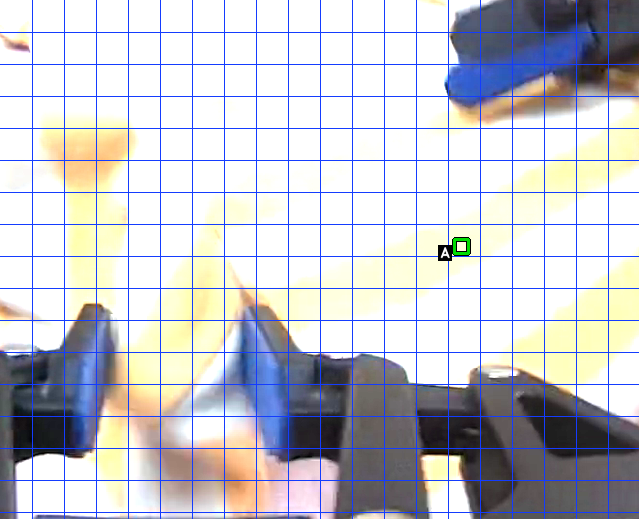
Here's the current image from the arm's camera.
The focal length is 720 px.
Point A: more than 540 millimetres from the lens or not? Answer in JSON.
{"answer": false}
